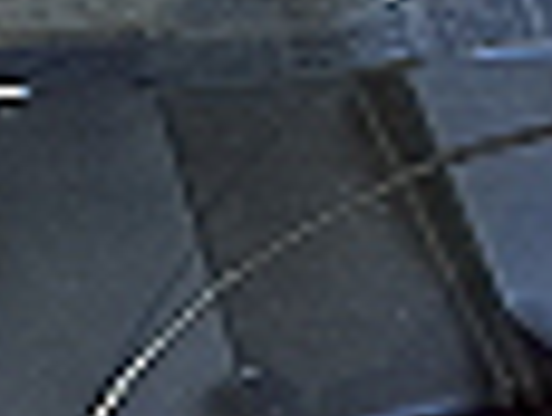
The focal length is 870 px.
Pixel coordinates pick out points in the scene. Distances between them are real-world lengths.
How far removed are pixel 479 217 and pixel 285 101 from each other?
0.15 meters

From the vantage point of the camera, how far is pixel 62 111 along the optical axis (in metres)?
0.49

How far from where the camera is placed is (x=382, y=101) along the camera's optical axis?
64.3cm

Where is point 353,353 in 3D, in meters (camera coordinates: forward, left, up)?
(0.551, -0.045, -0.087)

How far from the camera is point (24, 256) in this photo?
0.45 meters

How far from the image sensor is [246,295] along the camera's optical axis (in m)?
0.54

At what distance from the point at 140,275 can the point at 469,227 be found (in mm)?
238

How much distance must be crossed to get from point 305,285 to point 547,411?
0.15m

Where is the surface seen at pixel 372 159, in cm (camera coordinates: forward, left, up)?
(63.4, -6.6, 3.5)

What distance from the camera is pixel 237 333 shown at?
1.710 feet

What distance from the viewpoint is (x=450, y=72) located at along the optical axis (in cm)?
64.8

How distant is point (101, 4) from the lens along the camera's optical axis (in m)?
0.82

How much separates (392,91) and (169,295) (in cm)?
25.0

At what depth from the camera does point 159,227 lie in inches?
19.36

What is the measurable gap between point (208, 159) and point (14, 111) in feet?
0.47

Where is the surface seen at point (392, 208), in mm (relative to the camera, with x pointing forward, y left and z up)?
(618, -77, 1)

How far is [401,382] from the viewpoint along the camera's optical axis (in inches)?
21.94

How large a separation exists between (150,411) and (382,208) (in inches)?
9.40
